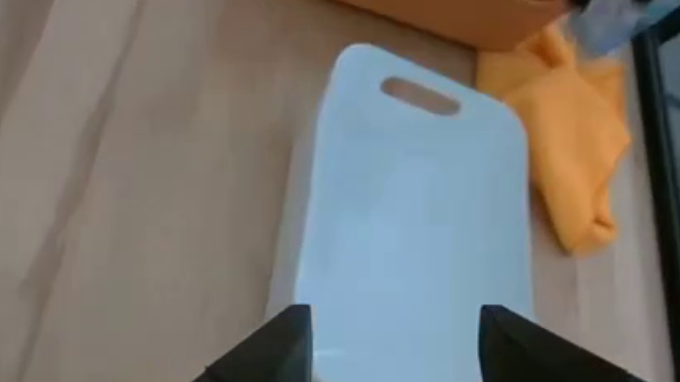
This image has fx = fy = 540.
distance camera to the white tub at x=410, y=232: 37.7 centimetres
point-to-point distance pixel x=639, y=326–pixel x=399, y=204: 25.7 centimetres
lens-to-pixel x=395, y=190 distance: 38.4 centimetres
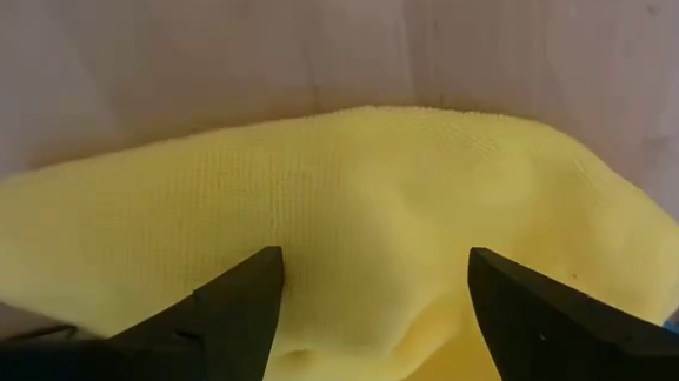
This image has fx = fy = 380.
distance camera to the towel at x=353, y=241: 11.6 centimetres
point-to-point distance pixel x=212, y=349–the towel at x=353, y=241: 6.1 centimetres
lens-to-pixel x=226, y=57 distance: 11.6 centimetres
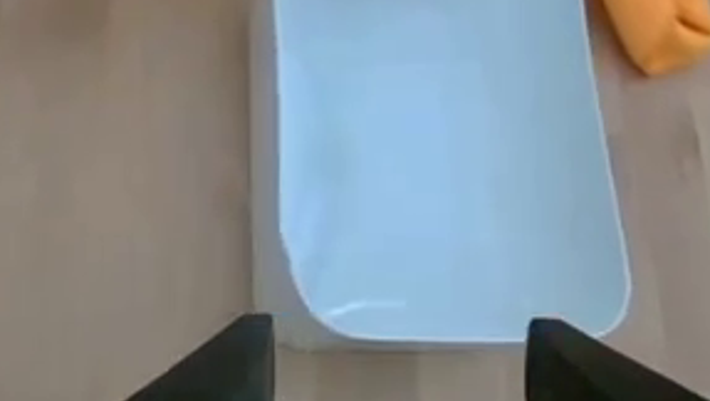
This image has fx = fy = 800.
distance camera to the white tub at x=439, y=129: 40.1 centimetres
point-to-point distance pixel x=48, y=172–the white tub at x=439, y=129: 18.5 centimetres
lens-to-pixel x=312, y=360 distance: 34.6 centimetres
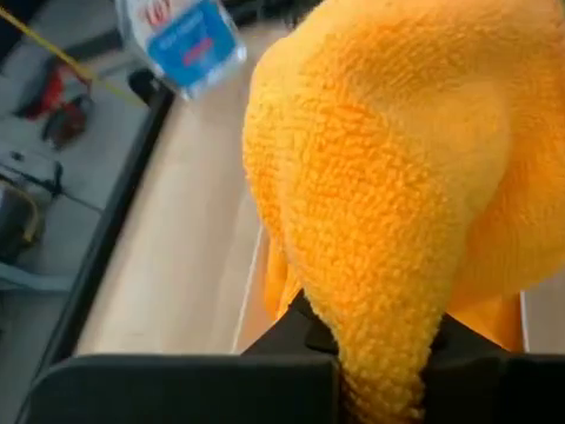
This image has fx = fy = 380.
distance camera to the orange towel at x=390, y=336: 6.0 centimetres
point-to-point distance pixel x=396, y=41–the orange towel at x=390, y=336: 5.1 centimetres
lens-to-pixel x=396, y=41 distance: 6.7 centimetres
